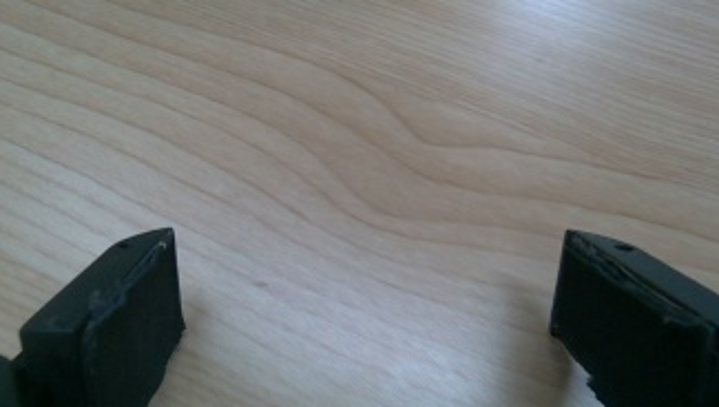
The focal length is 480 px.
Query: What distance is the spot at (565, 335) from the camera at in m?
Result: around 0.099 m
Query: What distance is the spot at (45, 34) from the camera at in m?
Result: around 0.140 m
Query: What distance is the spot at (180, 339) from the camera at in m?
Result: around 0.099 m
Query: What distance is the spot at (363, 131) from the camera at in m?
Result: around 0.131 m
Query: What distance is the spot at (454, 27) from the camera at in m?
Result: around 0.154 m
